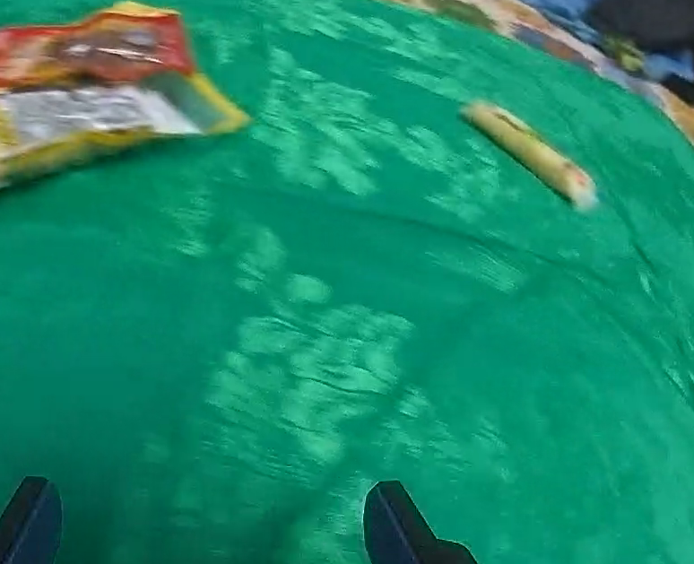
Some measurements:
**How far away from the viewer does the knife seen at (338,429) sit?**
not in this picture

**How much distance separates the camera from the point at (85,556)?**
12.5 centimeters

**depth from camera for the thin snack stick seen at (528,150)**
33.4 centimeters

